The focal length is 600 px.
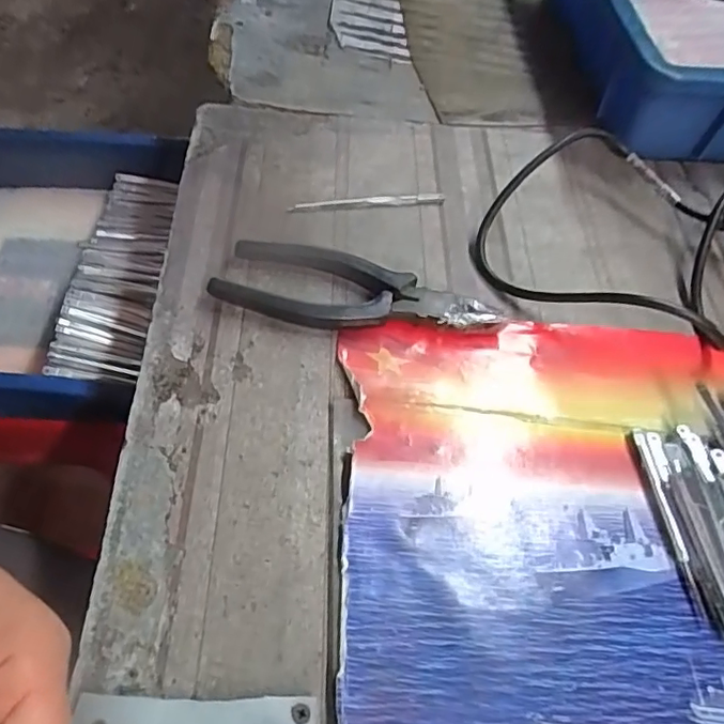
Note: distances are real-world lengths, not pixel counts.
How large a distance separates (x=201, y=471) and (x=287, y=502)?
4.5 cm

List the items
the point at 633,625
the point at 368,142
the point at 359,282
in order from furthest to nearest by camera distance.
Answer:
the point at 368,142
the point at 359,282
the point at 633,625

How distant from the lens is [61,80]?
1.338 metres

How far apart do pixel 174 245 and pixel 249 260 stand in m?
0.048

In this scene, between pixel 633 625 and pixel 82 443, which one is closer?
pixel 633 625

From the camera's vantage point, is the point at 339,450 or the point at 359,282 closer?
the point at 339,450

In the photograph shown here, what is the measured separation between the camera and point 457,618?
10.77 inches

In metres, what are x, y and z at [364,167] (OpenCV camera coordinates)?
(0.001, -0.136, 0.421)

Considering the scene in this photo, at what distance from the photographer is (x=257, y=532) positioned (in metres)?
0.282

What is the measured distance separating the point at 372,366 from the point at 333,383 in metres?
0.025

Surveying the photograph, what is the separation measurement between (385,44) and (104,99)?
1073 millimetres

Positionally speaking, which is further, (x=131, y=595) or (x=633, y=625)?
(x=633, y=625)

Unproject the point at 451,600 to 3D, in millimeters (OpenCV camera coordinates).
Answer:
(40, 108, 278)

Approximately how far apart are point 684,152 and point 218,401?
0.390 m

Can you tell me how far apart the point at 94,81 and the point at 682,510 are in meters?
1.474

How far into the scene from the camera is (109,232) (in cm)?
51.2

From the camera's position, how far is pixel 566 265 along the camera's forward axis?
1.316 ft

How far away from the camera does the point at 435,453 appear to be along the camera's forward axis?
313mm

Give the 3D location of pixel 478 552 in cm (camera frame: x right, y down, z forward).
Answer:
(5.4, 9.0, 29.0)

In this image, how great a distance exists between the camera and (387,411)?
0.322 meters

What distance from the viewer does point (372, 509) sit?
0.960 feet

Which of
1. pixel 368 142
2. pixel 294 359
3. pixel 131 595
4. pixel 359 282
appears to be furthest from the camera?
pixel 368 142

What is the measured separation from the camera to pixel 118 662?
24.3 cm
